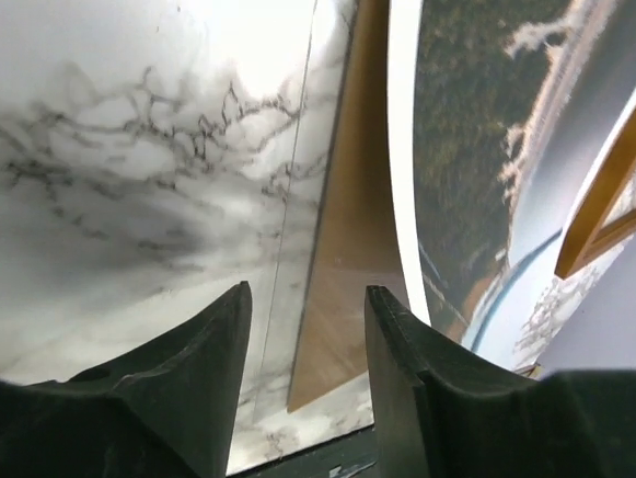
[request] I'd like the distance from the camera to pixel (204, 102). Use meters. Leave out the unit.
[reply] 0.127
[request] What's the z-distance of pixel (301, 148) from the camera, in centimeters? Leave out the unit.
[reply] 15.9
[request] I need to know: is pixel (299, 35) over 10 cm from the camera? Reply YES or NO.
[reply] YES
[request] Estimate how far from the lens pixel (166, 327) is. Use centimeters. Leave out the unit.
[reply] 16.8
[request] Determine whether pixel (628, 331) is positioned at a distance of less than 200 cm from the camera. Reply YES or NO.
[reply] YES
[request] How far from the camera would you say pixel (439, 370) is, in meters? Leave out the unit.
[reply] 0.076
